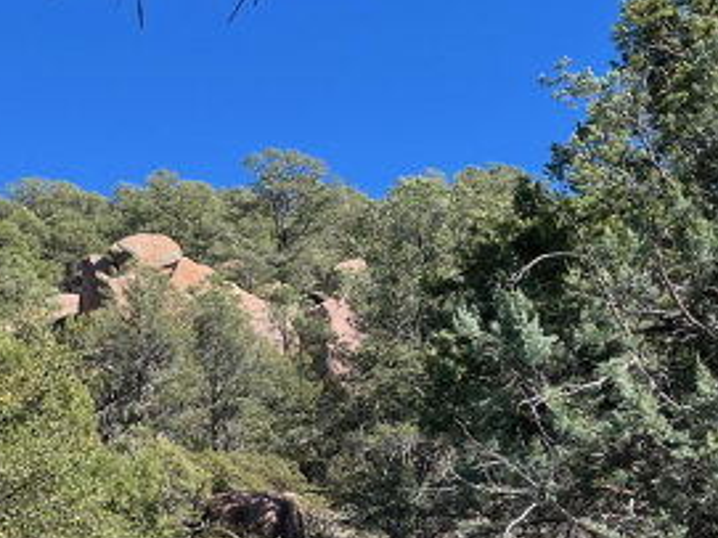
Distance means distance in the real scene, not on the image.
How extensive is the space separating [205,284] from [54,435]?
36931 mm

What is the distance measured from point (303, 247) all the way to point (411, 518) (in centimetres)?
3798

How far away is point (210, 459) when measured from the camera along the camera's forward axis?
112 ft

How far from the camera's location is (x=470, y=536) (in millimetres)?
9260

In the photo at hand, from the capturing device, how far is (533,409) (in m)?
7.65

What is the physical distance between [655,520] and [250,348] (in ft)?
113

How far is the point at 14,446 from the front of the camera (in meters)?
9.87

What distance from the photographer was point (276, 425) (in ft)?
131

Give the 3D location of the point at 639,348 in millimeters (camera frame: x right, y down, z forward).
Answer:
(1606, 500, 8053)

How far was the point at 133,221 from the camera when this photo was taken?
2759 inches

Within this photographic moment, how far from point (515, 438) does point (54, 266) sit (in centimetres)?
5628

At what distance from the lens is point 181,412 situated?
3859 cm

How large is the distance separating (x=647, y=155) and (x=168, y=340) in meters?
31.0

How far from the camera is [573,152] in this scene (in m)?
12.1

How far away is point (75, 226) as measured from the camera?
2668 inches

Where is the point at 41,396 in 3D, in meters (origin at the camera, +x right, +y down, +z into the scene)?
(-3.06, 1.22, 11.79)

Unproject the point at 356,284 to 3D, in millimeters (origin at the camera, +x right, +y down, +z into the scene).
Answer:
(-220, 557, 42445)

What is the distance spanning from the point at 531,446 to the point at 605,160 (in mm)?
3160
